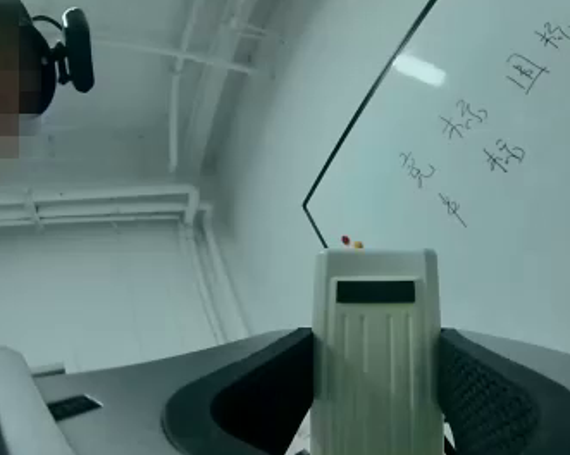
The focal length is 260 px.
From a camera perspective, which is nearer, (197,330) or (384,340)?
(384,340)

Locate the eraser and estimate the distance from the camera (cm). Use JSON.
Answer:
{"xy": [379, 388], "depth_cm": 8.5}

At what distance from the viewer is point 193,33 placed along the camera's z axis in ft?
6.087

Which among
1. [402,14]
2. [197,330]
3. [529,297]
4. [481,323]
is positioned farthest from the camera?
[197,330]

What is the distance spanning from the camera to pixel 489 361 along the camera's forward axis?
5.4 centimetres

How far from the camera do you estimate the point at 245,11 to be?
1619 mm

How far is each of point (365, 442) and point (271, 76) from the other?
212.2cm

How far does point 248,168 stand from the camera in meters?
2.247

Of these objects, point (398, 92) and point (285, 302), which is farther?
point (285, 302)

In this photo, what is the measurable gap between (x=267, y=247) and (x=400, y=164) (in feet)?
5.122

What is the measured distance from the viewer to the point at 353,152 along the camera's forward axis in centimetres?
74.3

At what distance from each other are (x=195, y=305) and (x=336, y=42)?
2087 millimetres

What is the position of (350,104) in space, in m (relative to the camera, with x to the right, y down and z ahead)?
(0.291, -0.606, 1.169)

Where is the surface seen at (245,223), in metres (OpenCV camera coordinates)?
(-0.348, -0.036, 2.403)

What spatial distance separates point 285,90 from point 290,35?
409 millimetres

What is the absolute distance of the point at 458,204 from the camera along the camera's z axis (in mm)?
473

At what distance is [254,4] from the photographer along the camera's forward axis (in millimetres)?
1614

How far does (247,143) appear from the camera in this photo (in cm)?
224.8
